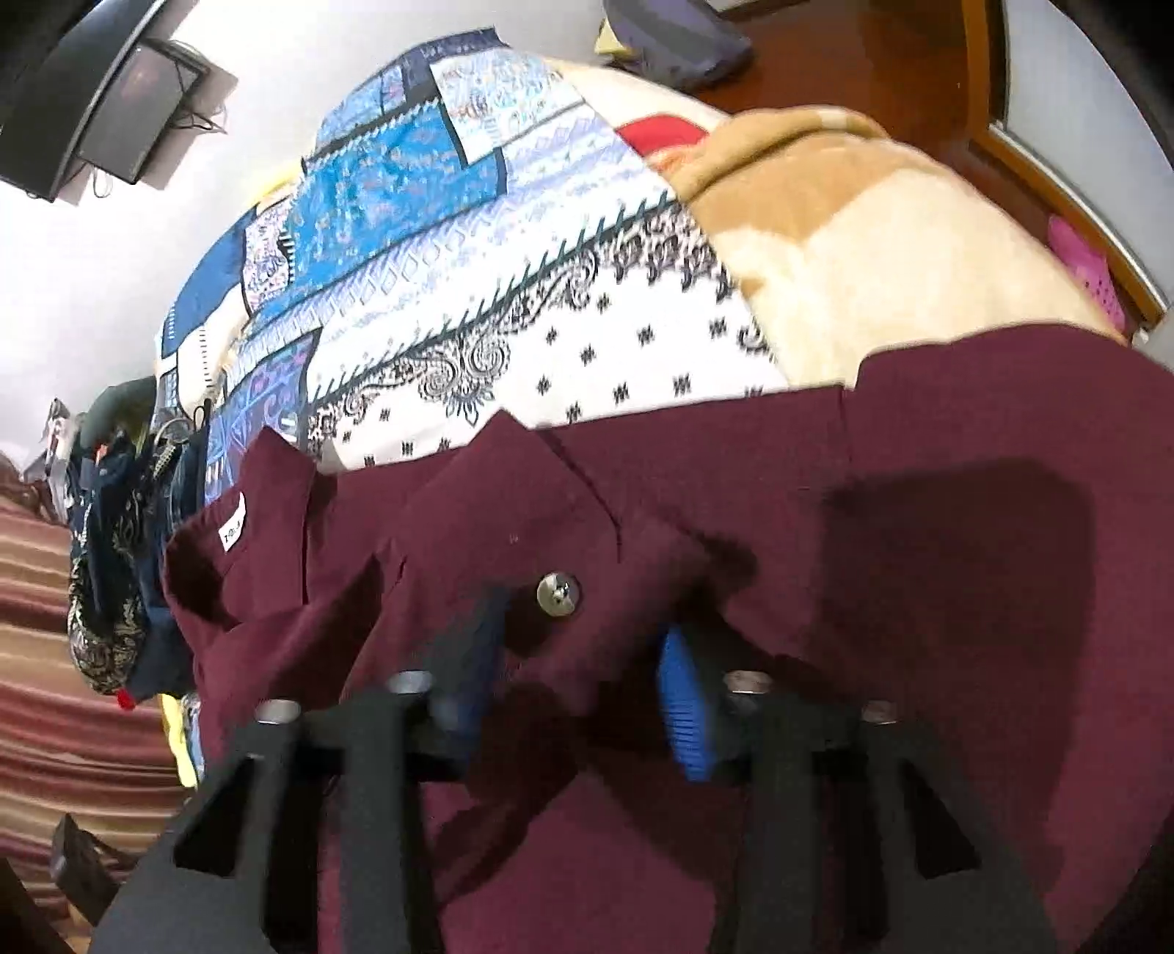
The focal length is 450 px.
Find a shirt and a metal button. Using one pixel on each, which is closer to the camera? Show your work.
Shirt: at (954, 588), depth: about 7.4 cm
Metal button: at (558, 593), depth: about 11.7 cm
Comparison: 7.4 < 11.7
Answer: shirt
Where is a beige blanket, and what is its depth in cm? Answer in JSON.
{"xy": [844, 243], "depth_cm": 11.7}
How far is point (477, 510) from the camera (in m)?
0.14
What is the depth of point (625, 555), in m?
0.11
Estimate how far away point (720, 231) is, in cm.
14.4
